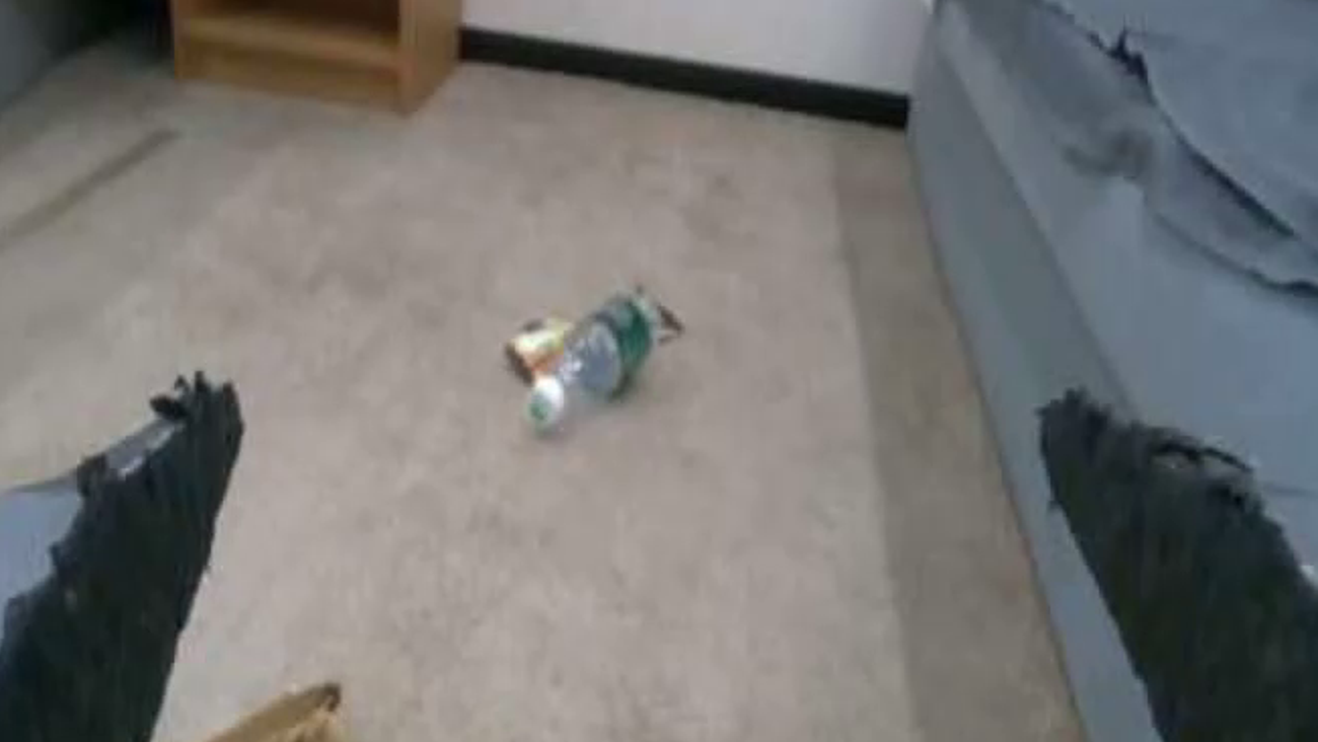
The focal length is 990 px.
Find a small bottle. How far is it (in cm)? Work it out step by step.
Position in the image: (613, 341)
Edges: (534, 423), (654, 303)
Size in the image = sqrt((654 - 534)^2 + (423 - 303)^2) = 170 px
Actual size ≈ 16.8 cm
Depth = focal length * actual size / size in the image = 990 * 16.8 / 170 = 97.8 cm
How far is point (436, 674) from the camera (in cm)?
67.4
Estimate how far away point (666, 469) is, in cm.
88.5
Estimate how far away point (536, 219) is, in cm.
129.6
